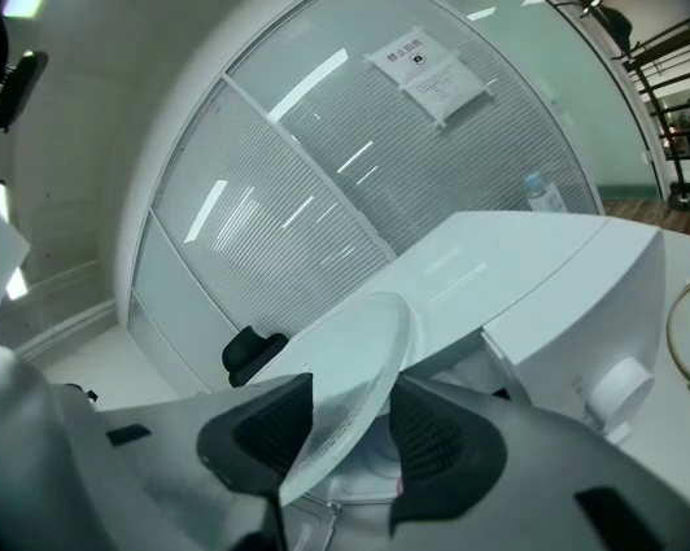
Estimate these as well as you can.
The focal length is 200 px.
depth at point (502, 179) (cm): 63
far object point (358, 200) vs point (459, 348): point (358, 200)
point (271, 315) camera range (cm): 109
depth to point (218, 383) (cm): 148
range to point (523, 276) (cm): 8
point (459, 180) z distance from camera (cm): 68
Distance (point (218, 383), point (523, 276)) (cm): 212
